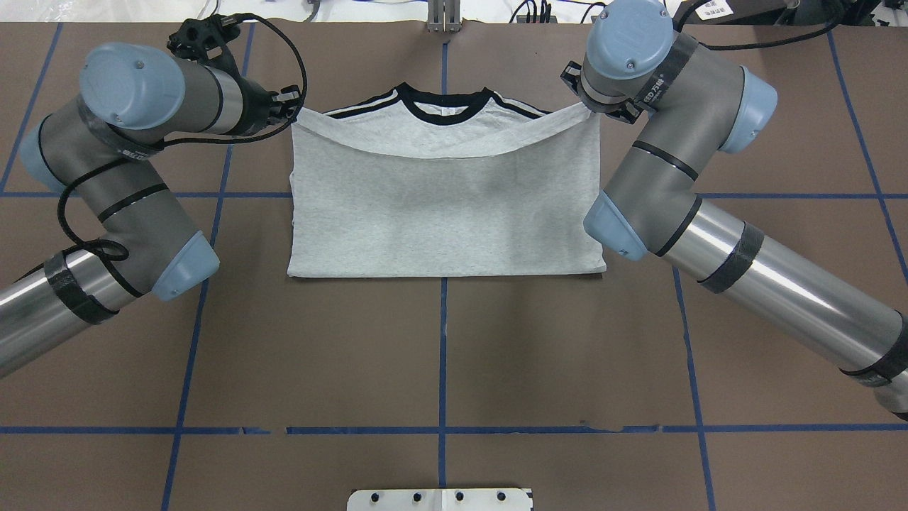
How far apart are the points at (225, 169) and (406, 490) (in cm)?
64.0
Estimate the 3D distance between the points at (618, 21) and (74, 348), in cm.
90.8
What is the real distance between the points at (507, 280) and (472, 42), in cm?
51.9
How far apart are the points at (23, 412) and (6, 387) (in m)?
0.049
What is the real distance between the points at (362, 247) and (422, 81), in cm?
36.8
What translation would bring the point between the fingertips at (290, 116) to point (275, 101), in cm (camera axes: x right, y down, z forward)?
1.8, 1.2, -11.4
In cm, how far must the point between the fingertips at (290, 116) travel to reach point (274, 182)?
16.8
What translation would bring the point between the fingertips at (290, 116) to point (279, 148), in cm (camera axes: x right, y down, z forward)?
-7.3, 1.7, 15.9
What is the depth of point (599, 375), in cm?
79.1
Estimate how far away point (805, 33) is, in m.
1.068
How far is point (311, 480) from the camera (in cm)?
73.1
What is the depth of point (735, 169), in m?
0.928
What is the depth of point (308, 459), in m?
0.740
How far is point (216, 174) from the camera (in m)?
0.904
